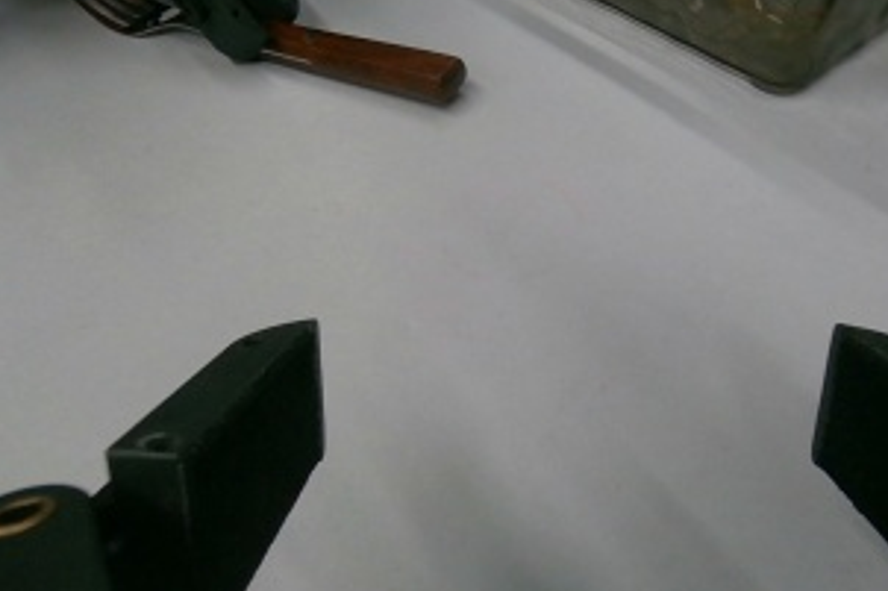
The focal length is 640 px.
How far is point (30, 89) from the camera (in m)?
0.251
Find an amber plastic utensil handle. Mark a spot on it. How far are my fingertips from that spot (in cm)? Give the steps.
Where the fingertips would meet: at (555, 343), depth ≈ 11.2 cm
Amber plastic utensil handle: at (421, 74), depth ≈ 21.1 cm
Ahead = object depth - fingertip depth = 21.1 - 11.2 = 9.9 cm
Right of the fingertips ≈ -3.6 cm
Down from the fingertips ≈ -8.3 cm
Straight-line distance = √(ahead² + right² + down²) = √(9.9² + (-3.6)² + (-8.3)²) = 13.4 cm
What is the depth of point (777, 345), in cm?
14.8
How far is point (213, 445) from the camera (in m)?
0.066
